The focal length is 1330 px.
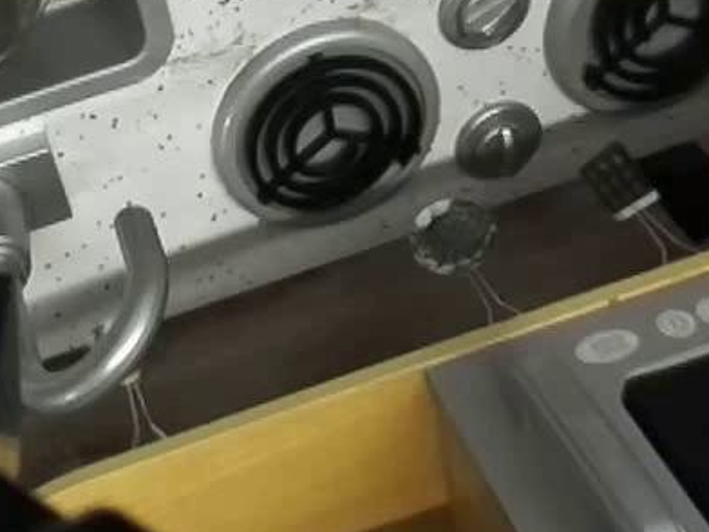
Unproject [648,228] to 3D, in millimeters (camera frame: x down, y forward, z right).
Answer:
(-23, 800, 166)

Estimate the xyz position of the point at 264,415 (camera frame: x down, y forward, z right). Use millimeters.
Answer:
(60, 541, -37)

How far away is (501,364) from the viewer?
545 mm

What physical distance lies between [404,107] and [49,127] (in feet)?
0.674

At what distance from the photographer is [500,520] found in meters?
0.525

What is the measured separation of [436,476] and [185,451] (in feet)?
0.378

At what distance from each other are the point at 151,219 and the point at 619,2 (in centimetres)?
29.4

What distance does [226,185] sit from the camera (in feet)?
2.544

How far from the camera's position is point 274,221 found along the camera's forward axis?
0.805m

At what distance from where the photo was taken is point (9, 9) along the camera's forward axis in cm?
67.8

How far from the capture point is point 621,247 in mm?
796

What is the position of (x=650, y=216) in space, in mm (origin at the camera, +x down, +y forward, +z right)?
(-30, 806, 168)

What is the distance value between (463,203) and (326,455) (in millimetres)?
261

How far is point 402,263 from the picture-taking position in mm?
830

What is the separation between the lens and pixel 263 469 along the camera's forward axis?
1.811 ft

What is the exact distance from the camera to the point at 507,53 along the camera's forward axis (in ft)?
2.580
